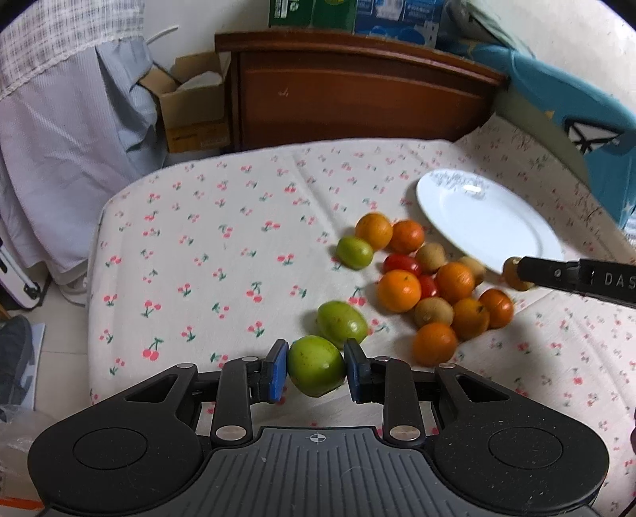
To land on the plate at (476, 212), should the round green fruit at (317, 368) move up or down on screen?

Up.

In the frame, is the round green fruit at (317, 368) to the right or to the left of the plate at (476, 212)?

Left.

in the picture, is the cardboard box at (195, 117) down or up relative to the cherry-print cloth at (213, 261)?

Up.

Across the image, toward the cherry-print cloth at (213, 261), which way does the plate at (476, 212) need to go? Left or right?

Left.

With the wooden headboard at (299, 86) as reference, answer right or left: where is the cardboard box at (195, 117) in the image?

Left.

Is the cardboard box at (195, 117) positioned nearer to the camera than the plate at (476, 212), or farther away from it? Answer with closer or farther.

Farther.

